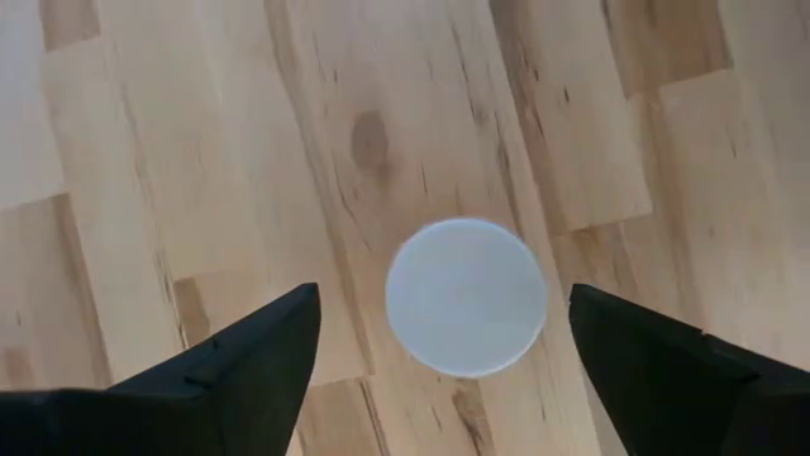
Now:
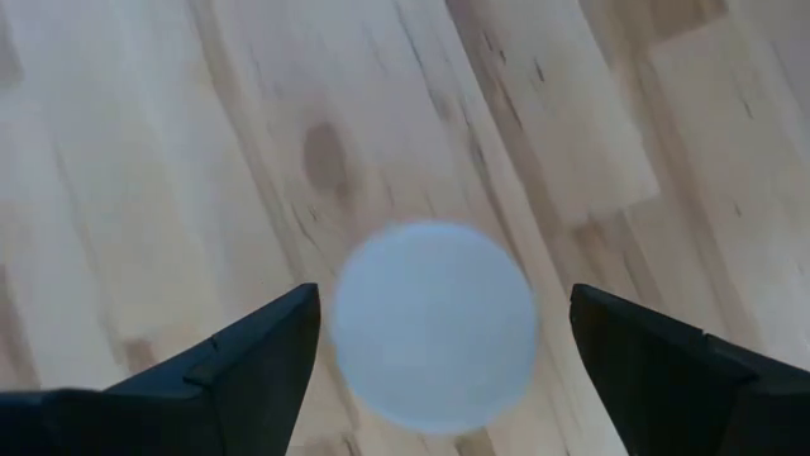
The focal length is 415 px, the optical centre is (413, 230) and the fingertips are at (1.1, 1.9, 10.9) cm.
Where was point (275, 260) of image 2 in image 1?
[318, 229]
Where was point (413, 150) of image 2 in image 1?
[448, 146]
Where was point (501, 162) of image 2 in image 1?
[523, 168]
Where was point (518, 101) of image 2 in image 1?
[544, 117]
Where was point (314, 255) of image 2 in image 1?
[352, 227]
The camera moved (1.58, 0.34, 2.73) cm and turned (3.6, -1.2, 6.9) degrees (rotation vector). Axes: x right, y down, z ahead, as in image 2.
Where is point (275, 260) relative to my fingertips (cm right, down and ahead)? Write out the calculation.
Match in image 1: (318, 229)
Lens distortion: small
Corrected for the turn = (318, 229) rotated by (-3.6, 1.2, -6.9) degrees = (329, 266)
Shift in x = 329 - 275 = 54 px
Pixels from centre = 329 - 413 = -84 px
Depth = (focal length * move right - pixels from centre * move ahead) / shift = (415 * 1.58 - (-84) * 2.73) / 54 = (655.7 - (-229.32)) / 54 = 885.02 / 54 = 16.4 cm
Right of the camera = (x - centre x) * depth / focal length = (275 - 413) * 16.4 / 415 = -5.5 cm
Down from the camera = (y - centre y) * depth / focal length = (260 - 230) * 16.4 / 415 = 1.2 cm
Offset = (right, down, depth) - fingertips = (-5.5, 1.2, 16.4) - (1.1, 1.9, 10.9) = (-6.6, -0.7, 5.5) cm
Between the fingers? no
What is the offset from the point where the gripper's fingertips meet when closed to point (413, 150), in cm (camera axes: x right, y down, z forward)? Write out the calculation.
Match in image 1: (448, 146)
Lens distortion: small
Corrected for the turn = (448, 146) rotated by (-3.6, 1.2, -6.9) degrees = (448, 169)
Shift in x = 448 - 413 = 35 px
Pixels from centre = 448 - 413 = 35 px
Depth = (focal length * move right - pixels from centre * move ahead) / shift = (415 * 1.58 - 35 * 2.73) / 35 = (655.7 - 95.55) / 35 = 560.15 / 35 = 16.0 cm
Right of the camera = (x - centre x) * depth / focal length = (413 - 413) * 16.0 / 415 = 0.0 cm
Down from the camera = (y - centre y) * depth / focal length = (150 - 230) * 16.0 / 415 = -3.1 cm
Offset = (right, down, depth) - fingertips = (0.0, -3.1, 16.0) - (1.1, 1.9, 10.9) = (-1.1, -5.0, 5.1) cm
Between the fingers? no
